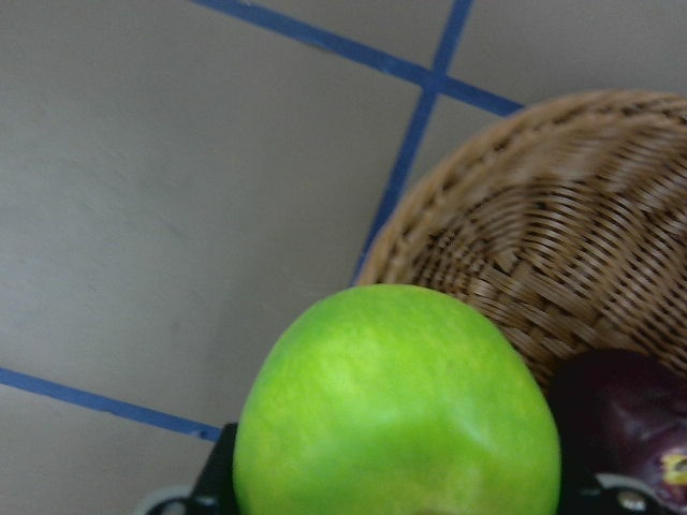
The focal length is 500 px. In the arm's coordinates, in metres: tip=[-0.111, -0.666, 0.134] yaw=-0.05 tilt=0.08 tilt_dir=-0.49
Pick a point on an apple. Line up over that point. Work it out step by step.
Apple: at (392, 405)
Spot straight below the gripper: (382, 437)
Gap right in the picture: about 0.000 m
Gap up in the picture: about 0.021 m
Picture right, in the arm's axes = (cos(yaw), sin(yaw)) = (cos(-0.05), sin(-0.05)) = (0.999, -0.050)
Picture up, in the arm's axes = (-sin(yaw), cos(yaw)) = (0.050, 0.999)
Move = gap right * picture right + gap up * picture up = 0.000 * (0.999, -0.050) + 0.021 * (0.050, 0.999) = (0.001, 0.021) m
Goal = tip + move = (-0.111, -0.666) + (0.001, 0.021) = (-0.110, -0.645) m
Distance to move = sqrt(0.001^2 + 0.021^2) = 0.021 m
Lined up already (within 0.02 m)? 0.021 >= 0.02, so no
